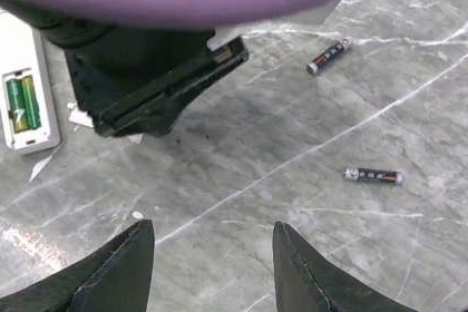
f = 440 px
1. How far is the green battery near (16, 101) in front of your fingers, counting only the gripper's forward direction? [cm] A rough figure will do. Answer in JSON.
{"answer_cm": 18}
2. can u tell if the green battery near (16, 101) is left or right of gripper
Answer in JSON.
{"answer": "left"}
